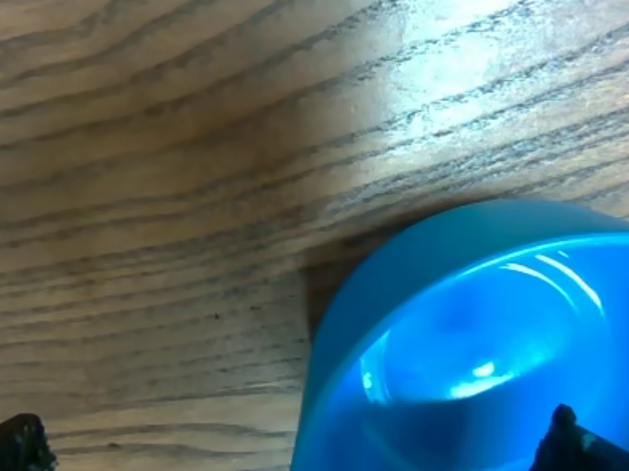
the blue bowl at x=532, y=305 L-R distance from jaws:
right 5.3 centimeters
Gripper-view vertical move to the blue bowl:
up
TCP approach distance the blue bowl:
3.0 centimeters
